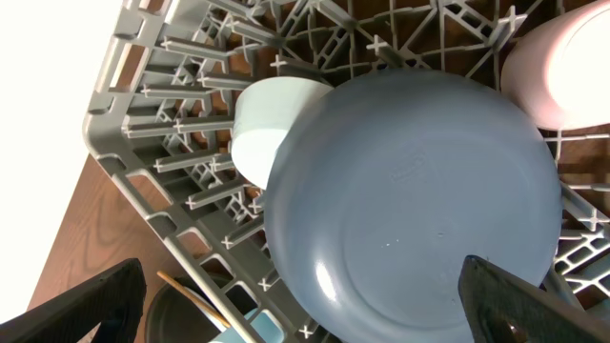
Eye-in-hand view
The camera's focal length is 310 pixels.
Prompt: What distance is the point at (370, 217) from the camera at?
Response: Its depth is about 17.0 centimeters.

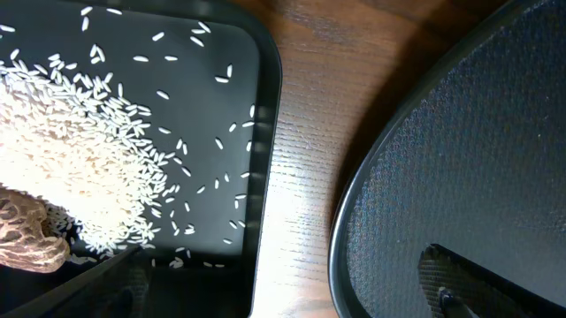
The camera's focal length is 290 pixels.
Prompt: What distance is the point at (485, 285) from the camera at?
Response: Its depth is about 6.8 centimeters.

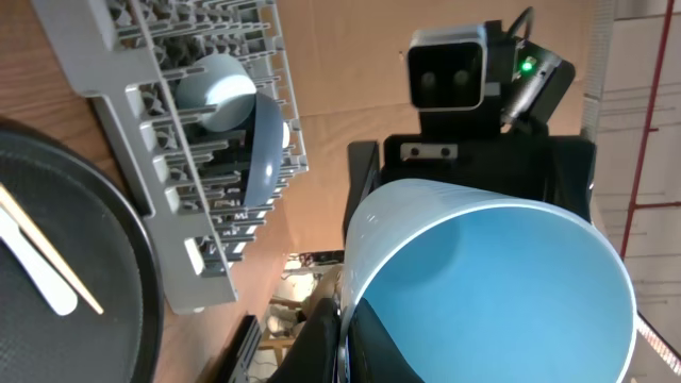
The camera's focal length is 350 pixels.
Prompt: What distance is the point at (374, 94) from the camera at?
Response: Its depth is about 84.4 centimeters.

